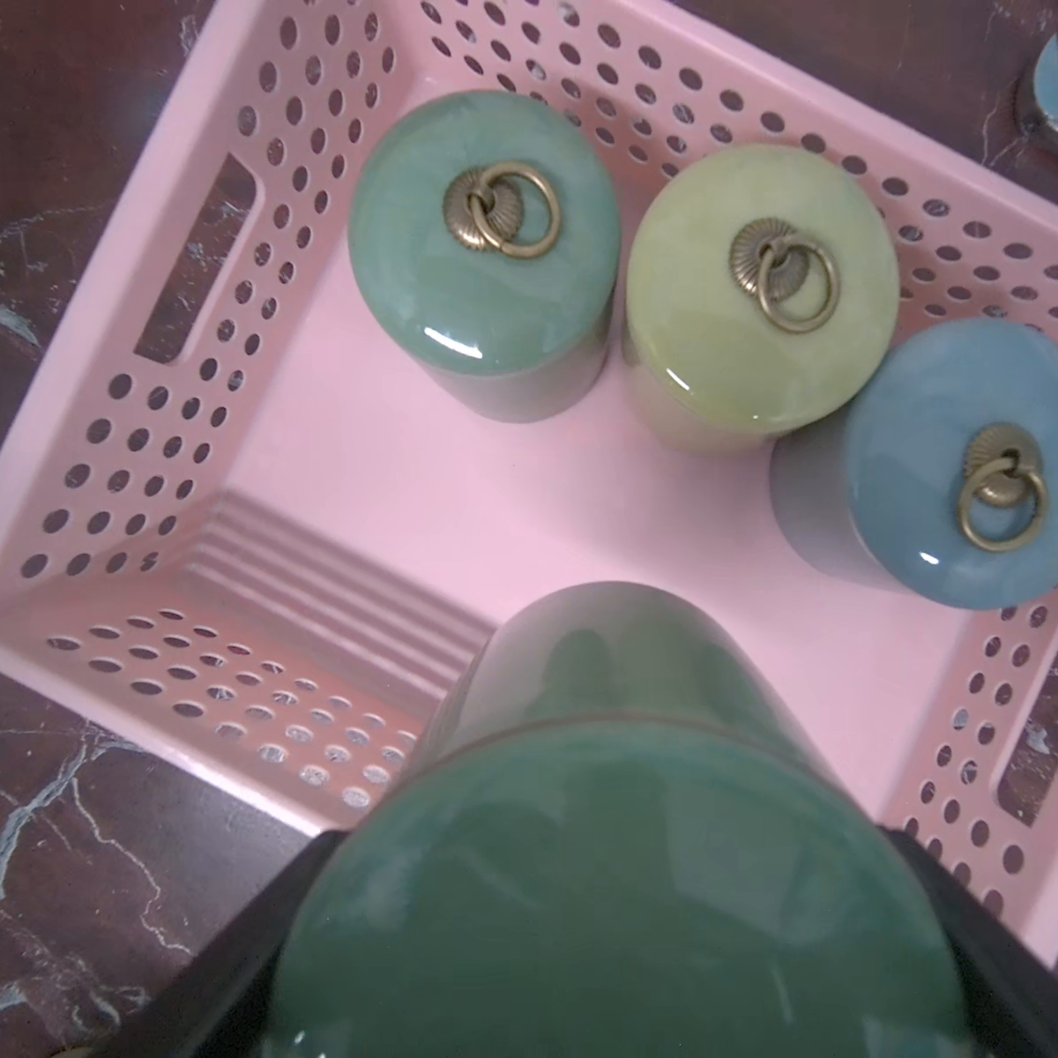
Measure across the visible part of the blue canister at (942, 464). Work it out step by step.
Real size: about 7.6 cm
Edges: (873, 378), (1046, 591)
Apparent size = sqrt((1046 - 873)^2 + (591 - 378)^2) = 274 px
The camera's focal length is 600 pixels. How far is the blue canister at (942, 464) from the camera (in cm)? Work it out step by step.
Distance from the camera = focal length * real size / apparent size = 600 * 7.6 / 274 = 16.6 cm
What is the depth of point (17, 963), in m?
0.255
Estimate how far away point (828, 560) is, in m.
0.228
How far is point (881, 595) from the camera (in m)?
0.257
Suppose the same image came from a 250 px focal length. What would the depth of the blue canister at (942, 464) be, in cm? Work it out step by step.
Distance from the camera = focal length * real size / apparent size = 250 * 7.6 / 274 = 6.9 cm
